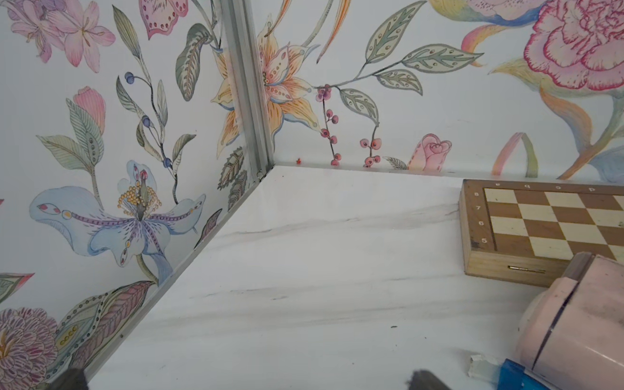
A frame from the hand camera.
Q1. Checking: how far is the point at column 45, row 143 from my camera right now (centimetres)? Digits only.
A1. 26.5

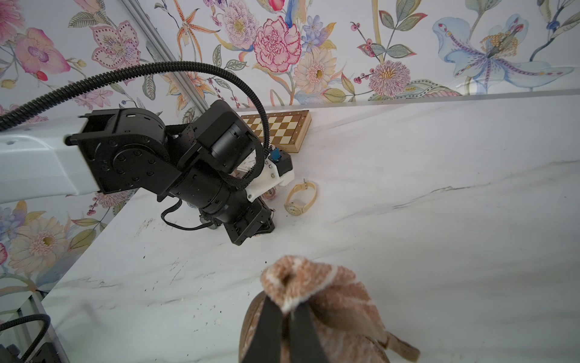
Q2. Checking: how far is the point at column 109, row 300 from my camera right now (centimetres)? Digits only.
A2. 44.2

